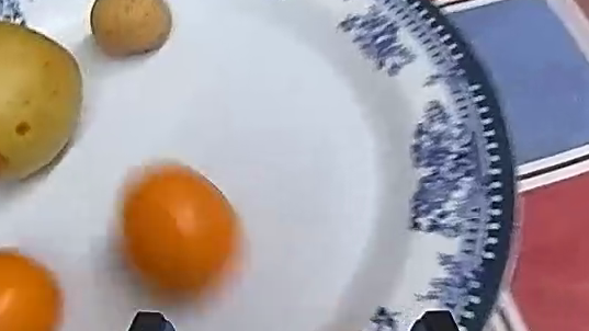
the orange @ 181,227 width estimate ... 33 millimeters
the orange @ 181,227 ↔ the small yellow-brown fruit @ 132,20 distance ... 86 millimeters
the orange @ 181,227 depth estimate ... 165 millimeters
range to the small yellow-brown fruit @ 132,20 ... 218 millimeters
